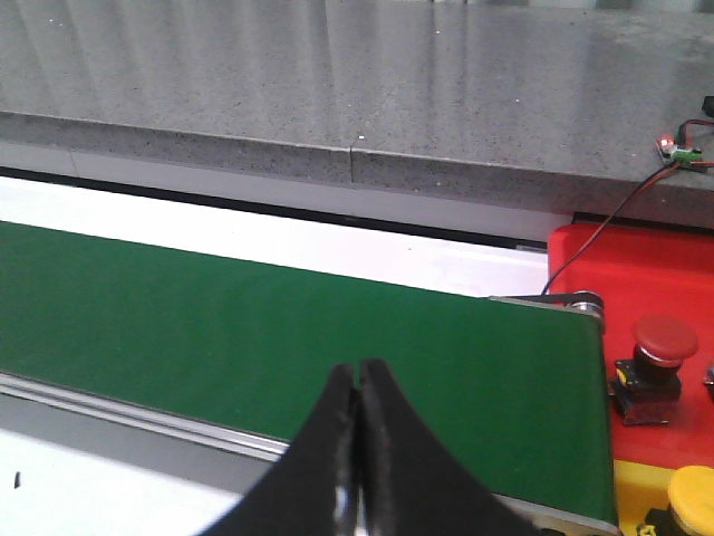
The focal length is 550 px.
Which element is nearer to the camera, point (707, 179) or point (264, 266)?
point (264, 266)

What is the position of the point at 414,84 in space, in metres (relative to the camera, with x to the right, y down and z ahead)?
(0.075, -0.211, 0.680)

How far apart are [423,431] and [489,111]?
1.874ft

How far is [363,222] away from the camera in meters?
0.61

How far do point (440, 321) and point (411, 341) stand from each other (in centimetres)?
2.8

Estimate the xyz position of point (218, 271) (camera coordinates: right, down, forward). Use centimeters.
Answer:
(-10.7, 1.3, 43.5)

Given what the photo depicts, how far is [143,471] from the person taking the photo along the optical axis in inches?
14.81

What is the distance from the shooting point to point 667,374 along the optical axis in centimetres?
35.8

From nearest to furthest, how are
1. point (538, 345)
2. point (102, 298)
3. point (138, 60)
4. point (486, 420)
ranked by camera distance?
point (486, 420) < point (538, 345) < point (102, 298) < point (138, 60)

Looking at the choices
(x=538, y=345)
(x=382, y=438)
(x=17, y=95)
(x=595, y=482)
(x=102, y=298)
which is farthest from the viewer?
(x=17, y=95)

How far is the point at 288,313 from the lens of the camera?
1.293 feet

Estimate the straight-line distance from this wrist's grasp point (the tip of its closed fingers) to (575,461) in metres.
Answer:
0.23

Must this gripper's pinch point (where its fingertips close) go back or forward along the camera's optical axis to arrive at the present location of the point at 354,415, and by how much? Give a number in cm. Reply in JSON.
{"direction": "back", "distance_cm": 2.7}

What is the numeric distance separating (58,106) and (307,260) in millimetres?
362

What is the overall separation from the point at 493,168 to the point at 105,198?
1.513ft

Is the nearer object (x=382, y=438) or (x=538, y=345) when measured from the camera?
(x=382, y=438)

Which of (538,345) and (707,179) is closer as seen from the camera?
(538,345)

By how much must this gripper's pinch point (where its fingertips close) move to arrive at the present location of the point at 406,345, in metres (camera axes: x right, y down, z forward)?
(0.032, 0.028, 0.249)

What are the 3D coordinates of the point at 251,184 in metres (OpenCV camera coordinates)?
(-0.115, -0.079, 0.621)

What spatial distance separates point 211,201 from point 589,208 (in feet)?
1.35

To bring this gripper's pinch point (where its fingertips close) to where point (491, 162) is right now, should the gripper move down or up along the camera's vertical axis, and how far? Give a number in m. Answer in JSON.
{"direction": "up", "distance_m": 0.118}

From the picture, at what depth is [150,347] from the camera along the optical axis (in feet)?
1.22

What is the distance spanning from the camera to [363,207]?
23.41 inches

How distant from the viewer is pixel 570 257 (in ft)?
1.66

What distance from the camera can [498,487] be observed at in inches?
11.16

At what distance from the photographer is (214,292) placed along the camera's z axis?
1.366 ft

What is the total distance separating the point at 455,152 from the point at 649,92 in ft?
0.93
